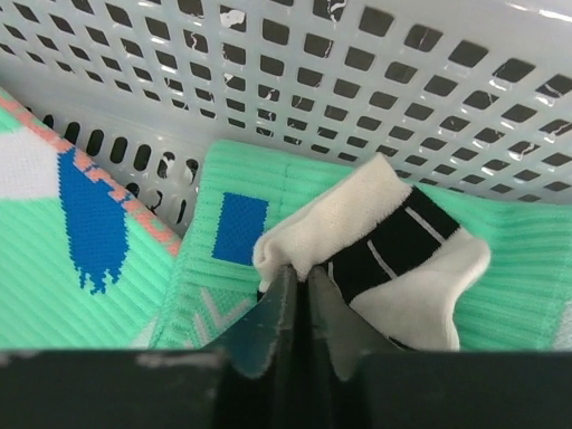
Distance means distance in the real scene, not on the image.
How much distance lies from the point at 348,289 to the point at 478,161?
0.059 m

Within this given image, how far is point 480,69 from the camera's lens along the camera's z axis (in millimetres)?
95

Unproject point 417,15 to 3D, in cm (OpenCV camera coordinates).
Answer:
(2.6, -4.0, 8.6)

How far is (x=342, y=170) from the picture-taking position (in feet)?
0.504

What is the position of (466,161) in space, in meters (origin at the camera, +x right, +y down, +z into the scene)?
(0.057, -0.017, 0.135)

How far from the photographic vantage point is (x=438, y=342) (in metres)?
0.135

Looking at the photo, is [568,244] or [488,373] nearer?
[488,373]

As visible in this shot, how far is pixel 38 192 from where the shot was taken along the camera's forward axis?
0.528 ft

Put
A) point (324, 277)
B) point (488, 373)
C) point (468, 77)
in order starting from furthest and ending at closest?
point (324, 277)
point (468, 77)
point (488, 373)

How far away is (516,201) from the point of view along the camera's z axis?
149 mm

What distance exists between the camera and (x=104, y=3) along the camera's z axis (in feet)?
0.373

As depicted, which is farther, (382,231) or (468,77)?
(382,231)

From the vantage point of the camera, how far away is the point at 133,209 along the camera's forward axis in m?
0.163

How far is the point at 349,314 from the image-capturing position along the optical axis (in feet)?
0.325

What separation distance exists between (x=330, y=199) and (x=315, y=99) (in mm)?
33

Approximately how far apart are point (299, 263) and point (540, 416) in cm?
11.1

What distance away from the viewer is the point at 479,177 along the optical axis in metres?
0.142

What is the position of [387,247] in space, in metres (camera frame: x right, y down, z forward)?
(0.034, 0.011, 0.145)

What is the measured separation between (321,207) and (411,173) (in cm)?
3.9

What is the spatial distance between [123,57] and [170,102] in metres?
0.024

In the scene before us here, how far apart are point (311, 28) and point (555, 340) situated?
0.335 ft

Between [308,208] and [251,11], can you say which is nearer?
[251,11]

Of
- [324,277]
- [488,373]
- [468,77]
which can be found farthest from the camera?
[324,277]
